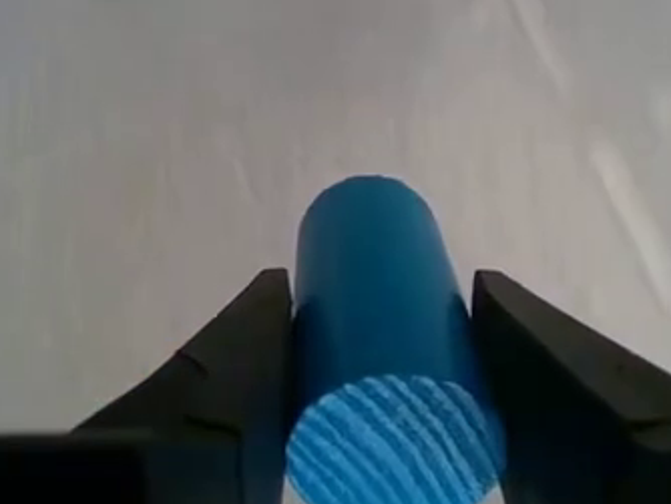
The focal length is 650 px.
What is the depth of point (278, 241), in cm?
26.9
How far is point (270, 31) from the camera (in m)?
0.296
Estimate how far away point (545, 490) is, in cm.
7.6
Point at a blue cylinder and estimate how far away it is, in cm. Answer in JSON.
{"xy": [396, 446], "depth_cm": 8.0}
